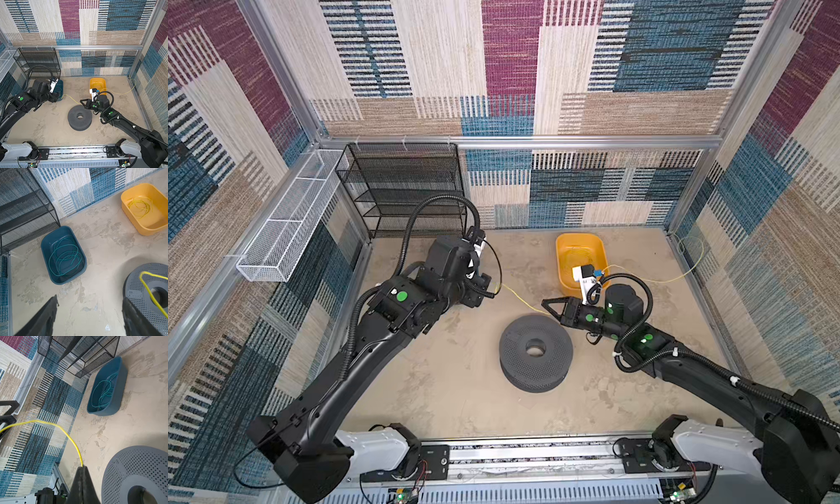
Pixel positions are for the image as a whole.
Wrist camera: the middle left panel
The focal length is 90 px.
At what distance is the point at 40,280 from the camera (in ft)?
1.540

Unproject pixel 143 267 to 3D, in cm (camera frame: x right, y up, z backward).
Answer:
(20.4, -5.0, -31.2)

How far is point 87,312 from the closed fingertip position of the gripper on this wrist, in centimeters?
32.4

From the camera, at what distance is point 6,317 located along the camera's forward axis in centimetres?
48.8

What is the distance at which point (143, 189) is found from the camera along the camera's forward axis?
454 millimetres

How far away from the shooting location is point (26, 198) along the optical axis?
415 mm

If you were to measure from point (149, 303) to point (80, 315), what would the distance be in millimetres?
247

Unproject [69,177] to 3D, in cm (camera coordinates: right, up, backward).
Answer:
(-6.7, 33.0, -43.6)

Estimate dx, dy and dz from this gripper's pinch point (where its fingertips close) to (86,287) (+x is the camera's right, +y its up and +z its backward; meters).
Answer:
(0.007, -0.092, -0.308)

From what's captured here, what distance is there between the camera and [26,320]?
0.422 meters

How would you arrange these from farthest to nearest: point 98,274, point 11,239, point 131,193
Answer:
1. point 11,239
2. point 131,193
3. point 98,274

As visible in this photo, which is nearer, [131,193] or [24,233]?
[131,193]

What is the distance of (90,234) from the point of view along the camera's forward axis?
1.609ft

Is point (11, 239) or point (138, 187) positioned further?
point (11, 239)

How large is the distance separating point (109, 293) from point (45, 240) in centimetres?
37.2

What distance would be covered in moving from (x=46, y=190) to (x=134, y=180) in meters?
0.528

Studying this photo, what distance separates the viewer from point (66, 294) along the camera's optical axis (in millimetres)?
415

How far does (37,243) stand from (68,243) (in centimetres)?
19.9

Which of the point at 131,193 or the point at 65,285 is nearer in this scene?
the point at 65,285

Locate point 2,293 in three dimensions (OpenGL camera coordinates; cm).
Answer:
(-42.0, -20.4, -52.1)

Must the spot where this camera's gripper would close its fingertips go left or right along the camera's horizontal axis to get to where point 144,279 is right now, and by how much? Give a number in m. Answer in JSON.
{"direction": "right", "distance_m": 0.193}

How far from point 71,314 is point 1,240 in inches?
19.42

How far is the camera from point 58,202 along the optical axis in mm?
513

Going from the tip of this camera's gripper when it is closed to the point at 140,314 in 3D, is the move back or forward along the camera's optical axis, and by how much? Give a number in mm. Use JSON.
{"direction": "back", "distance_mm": 29}

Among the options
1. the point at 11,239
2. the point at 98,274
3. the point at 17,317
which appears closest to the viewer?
the point at 98,274

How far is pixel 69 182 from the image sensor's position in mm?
454

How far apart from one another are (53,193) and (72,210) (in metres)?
0.141
